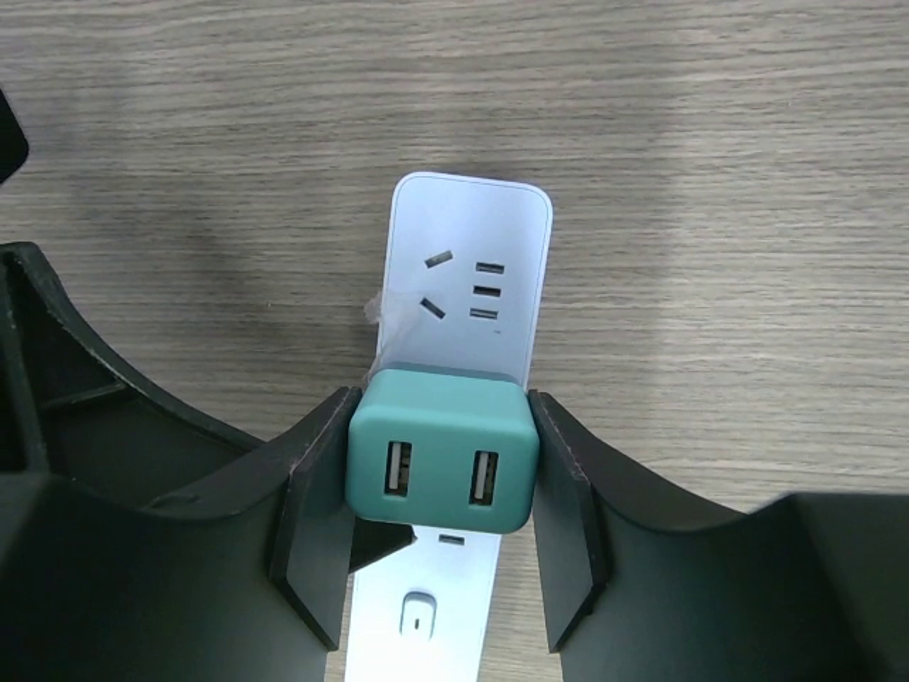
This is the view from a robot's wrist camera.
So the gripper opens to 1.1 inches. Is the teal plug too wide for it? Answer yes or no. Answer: yes
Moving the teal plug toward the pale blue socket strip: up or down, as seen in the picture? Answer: up
